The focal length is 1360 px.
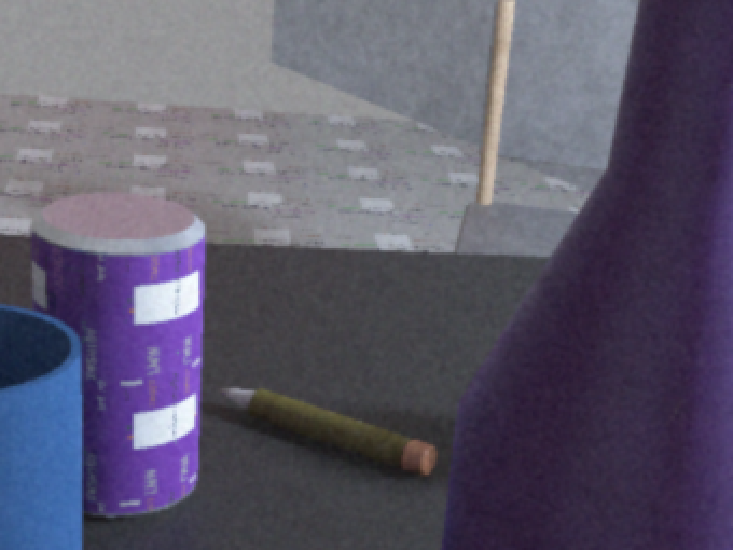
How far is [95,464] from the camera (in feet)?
1.833

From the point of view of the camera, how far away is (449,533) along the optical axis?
26.2 cm

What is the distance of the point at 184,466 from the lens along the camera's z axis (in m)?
0.579

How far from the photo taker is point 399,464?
2.047 feet

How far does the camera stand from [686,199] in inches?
8.98

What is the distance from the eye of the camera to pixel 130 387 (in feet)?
1.799

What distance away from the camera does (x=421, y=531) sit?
0.578 m

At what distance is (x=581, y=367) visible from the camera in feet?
0.764
